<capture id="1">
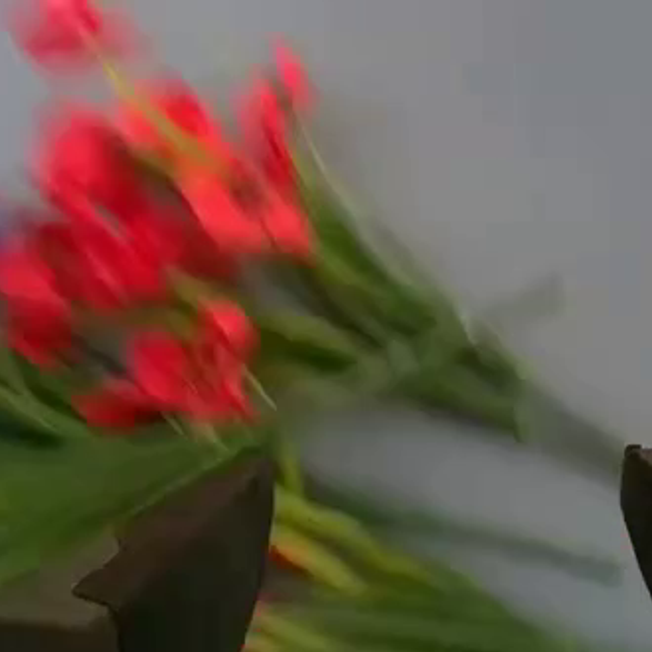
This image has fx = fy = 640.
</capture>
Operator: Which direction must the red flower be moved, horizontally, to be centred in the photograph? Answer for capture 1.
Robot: right
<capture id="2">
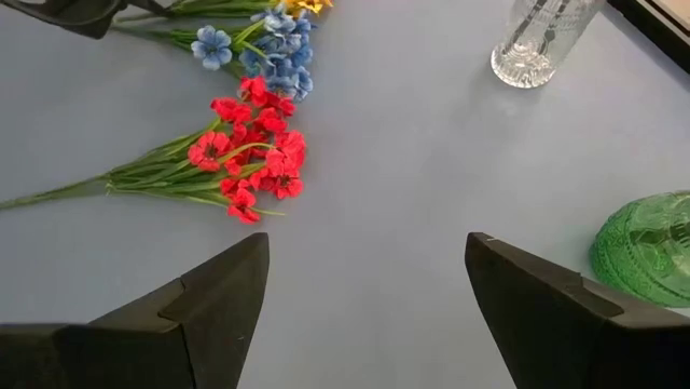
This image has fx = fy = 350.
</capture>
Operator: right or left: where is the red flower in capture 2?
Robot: left
